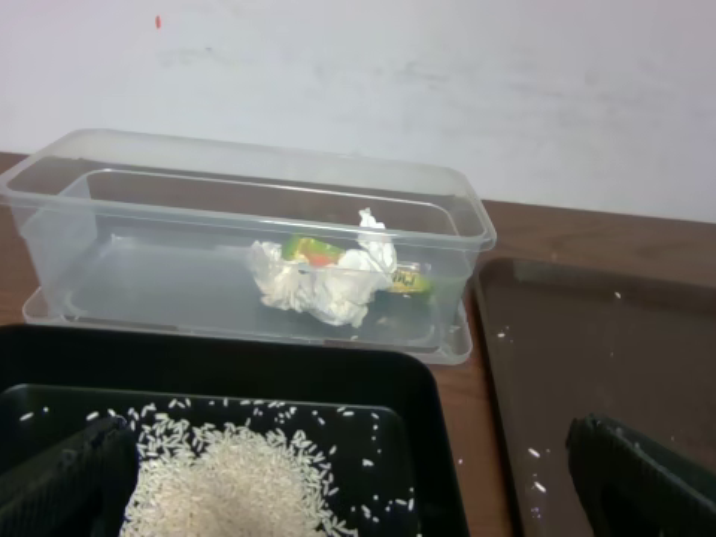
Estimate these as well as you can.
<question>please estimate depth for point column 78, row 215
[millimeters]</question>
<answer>301 mm.</answer>
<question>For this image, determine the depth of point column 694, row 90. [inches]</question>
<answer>22.7 in.</answer>
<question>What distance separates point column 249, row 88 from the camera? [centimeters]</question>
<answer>56.1 cm.</answer>
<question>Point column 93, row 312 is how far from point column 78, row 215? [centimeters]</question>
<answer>8.3 cm.</answer>
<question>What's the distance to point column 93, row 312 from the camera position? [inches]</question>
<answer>13.7 in.</answer>
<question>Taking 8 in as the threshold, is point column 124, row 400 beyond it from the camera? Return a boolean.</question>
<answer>True</answer>
